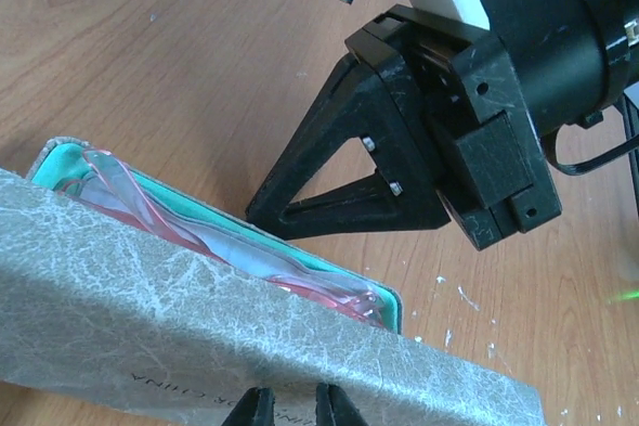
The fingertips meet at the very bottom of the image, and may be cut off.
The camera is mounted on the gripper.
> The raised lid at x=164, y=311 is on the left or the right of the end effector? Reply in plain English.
The raised lid at x=164, y=311 lies to the gripper's left.
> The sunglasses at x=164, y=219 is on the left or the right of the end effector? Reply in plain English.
The sunglasses at x=164, y=219 lies to the gripper's left.
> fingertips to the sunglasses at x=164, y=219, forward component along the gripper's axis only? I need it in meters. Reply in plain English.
The gripper's remaining advance to be level with the sunglasses at x=164, y=219 is 0.075 meters.
